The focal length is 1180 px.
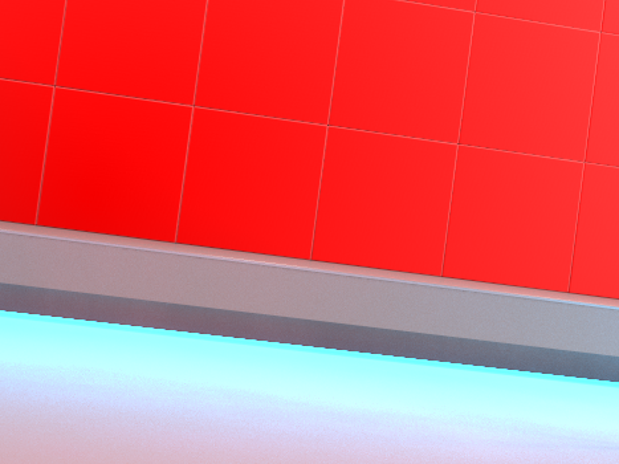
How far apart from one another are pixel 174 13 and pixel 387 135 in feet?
2.96

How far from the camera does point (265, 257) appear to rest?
3.96m

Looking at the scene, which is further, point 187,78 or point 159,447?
point 187,78

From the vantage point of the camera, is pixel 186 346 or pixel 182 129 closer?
pixel 186 346

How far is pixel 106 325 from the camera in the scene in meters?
3.53

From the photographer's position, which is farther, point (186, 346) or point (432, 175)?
point (432, 175)

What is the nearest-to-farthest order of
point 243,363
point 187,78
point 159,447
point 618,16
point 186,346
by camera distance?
point 159,447, point 243,363, point 186,346, point 187,78, point 618,16

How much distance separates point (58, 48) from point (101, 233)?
26.7 inches

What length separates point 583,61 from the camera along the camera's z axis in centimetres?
449

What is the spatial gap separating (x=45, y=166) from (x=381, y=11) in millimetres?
1352

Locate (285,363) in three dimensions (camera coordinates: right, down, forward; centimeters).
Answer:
(-7, 35, 318)

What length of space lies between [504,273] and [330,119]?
0.88 meters

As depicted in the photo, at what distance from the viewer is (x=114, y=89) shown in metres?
4.17

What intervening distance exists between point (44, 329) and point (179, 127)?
1.22 metres

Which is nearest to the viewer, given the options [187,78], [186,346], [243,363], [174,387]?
[174,387]

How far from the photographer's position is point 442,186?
173 inches

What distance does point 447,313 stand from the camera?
3.59 meters

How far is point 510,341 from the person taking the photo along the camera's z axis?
3.63 m

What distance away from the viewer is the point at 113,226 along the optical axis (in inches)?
165

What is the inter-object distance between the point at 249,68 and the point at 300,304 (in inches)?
44.2

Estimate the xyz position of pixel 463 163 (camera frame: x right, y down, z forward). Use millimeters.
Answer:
(573, -256, 4413)

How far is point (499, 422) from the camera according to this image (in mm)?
2649

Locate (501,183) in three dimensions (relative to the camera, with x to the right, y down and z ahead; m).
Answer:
(0.72, -0.18, 4.44)
